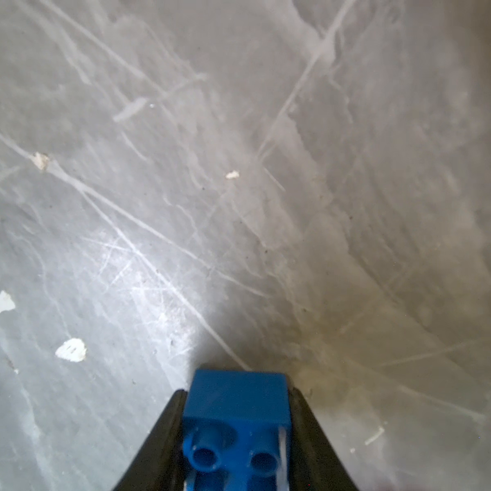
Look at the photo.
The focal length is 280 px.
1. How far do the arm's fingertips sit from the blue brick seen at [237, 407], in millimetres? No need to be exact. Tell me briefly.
approx 16 millimeters
